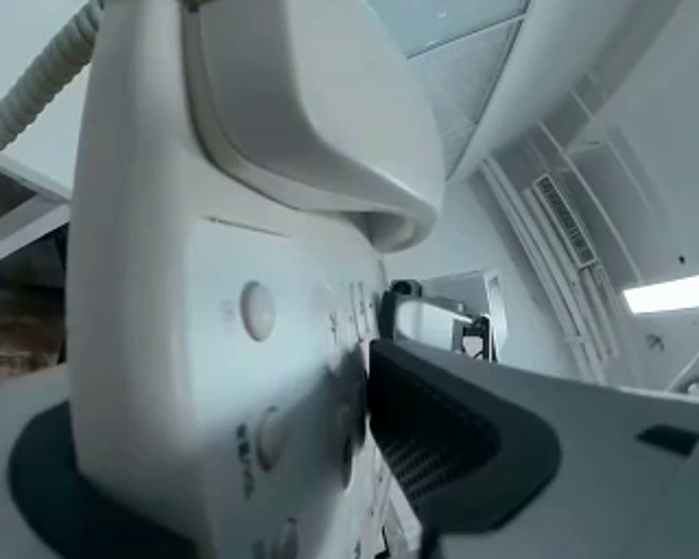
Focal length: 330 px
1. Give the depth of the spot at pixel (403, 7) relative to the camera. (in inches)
38
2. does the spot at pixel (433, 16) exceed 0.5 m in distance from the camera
Yes.
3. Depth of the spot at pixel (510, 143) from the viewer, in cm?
320
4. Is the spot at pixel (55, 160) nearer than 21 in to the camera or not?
Yes.
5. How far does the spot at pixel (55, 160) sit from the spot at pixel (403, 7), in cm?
123
